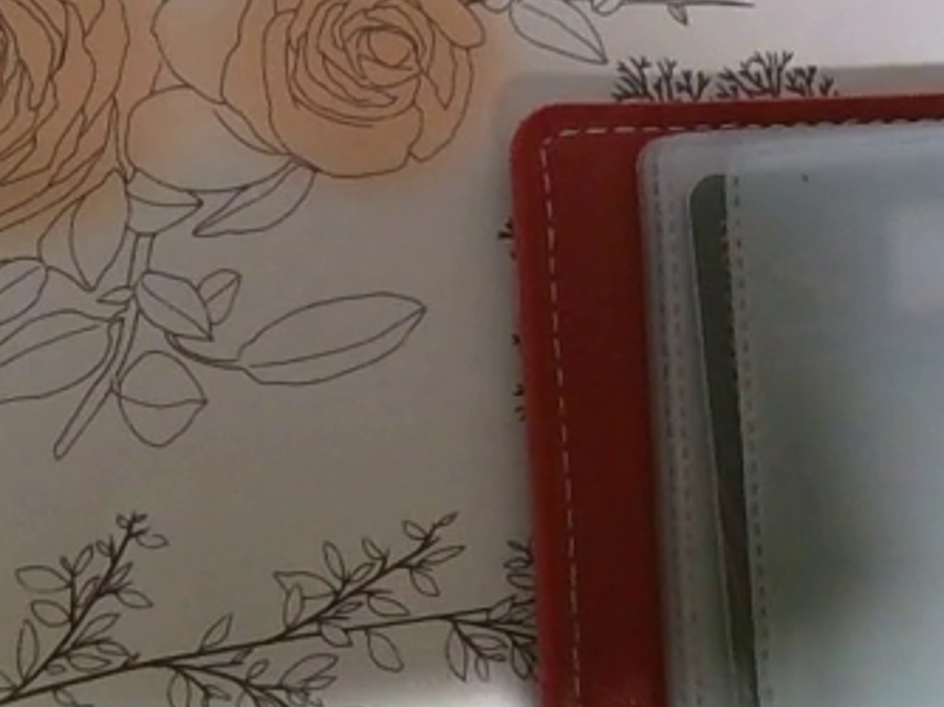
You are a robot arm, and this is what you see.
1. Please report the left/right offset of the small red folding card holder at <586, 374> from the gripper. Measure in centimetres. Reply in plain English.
Taken left-right from the claw, the small red folding card holder at <586, 374> is located 1.5 cm right.
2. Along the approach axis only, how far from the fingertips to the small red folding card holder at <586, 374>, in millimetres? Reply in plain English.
Measured along the approach axis, the fingertips are short of the small red folding card holder at <586, 374> by 31 mm.
